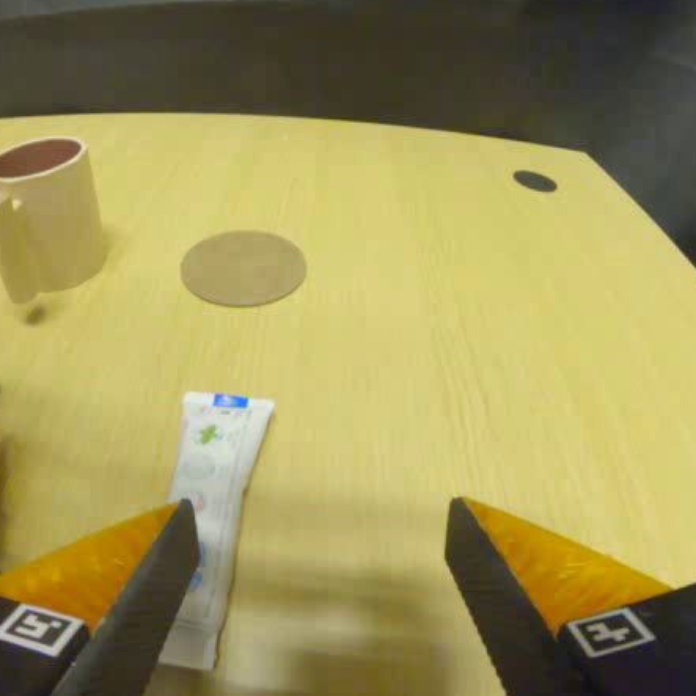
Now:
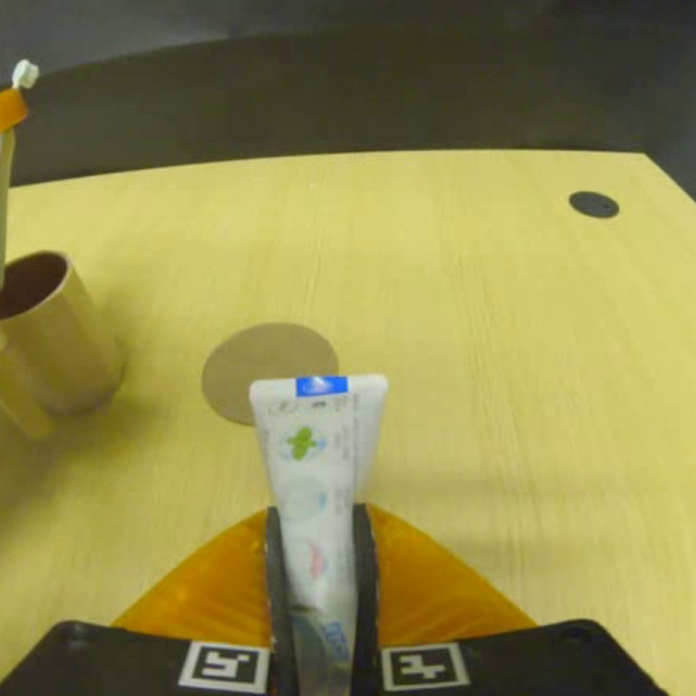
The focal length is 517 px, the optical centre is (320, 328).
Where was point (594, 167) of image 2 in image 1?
[538, 156]
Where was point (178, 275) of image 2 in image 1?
[159, 192]
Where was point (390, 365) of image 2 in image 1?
[348, 268]
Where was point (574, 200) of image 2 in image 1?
[518, 176]
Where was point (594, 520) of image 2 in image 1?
[528, 398]
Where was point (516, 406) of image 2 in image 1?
[456, 307]
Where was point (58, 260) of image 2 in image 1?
[70, 144]
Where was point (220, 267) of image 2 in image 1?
[199, 189]
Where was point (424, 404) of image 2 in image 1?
[377, 298]
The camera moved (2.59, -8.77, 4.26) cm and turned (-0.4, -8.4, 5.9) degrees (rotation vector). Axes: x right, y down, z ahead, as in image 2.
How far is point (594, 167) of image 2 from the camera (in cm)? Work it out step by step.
Match in image 1: (538, 156)
Lens distortion: too large to triangulate
Depth ≈ 53.4 cm
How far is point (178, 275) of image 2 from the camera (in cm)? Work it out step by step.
Match in image 1: (159, 192)
Lens distortion: too large to triangulate
Depth ≈ 44.9 cm
